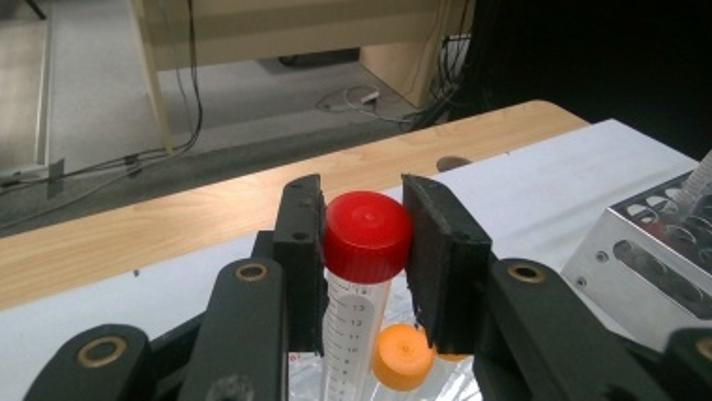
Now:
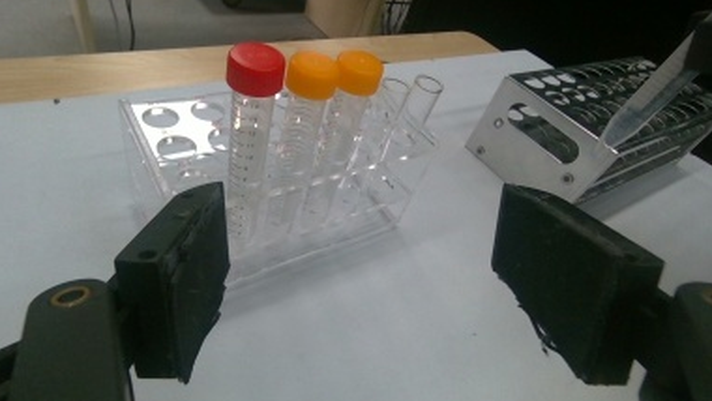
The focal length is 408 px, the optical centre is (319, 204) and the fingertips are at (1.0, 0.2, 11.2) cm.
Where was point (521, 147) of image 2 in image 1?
[637, 288]
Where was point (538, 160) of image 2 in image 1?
[662, 307]
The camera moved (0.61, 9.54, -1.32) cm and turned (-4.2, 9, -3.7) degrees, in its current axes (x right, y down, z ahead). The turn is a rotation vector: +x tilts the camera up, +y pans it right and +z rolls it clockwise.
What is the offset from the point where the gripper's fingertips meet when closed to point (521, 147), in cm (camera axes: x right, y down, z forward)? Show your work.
Same point in image 1: (637, 288)
Lens distortion: small
With the camera's turn undone = (637, 288) rotated by (4.2, -9, 3.7) degrees = (537, 267)
Parallax in y = 267 − 147 = 120 px
Pixels from centre = 267 − 204 = 63 px
Depth = (focal length × move down − pixels from centre × move ahead) ÷ parallax = (408 × 9.54 − 63 × (-1.32)) ÷ 120 = (3892.32 − (-83.16)) ÷ 120 = 3975.48 ÷ 120 = 33.1 cm
Right of the camera = (x − centre x) × depth ÷ focal length = (521 − 319) × 33.1 ÷ 408 = 16.4 cm
Down from the camera = (y − centre y) × depth ÷ focal length = (147 − 204) × 33.1 ÷ 408 = -4.6 cm
From the fingertips = (right, down, depth) − fingertips = (16.4, -4.6, 33.1) − (1.0, 0.2, 11.2) = (15.4, -4.8, 21.9) cm
Between the fingers? no
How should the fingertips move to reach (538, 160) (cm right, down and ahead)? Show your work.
Same point in image 1: (662, 307)
Lens distortion: small
With the camera's turn undone = (662, 307) rotated by (4.2, -9, 3.7) degrees = (555, 284)
Parallax in y = 284 − 160 = 124 px
Pixels from centre = 284 − 204 = 80 px
Depth = (focal length × move down − pixels from centre × move ahead) ÷ parallax = (408 × 9.54 − 80 × (-1.32)) ÷ 124 = (3892.32 − (-105.6)) ÷ 124 = 3997.92 ÷ 124 = 32.2 cm
Right of the camera = (x − centre x) × depth ÷ focal length = (538 − 319) × 32.2 ÷ 408 = 17.3 cm
Down from the camera = (y − centre y) × depth ÷ focal length = (160 − 204) × 32.2 ÷ 408 = -3.5 cm
From the fingertips = (right, down, depth) − fingertips = (17.3, -3.5, 32.2) − (1.0, 0.2, 11.2) = (16.3, -3.7, 21.0) cm
Between the fingers? no
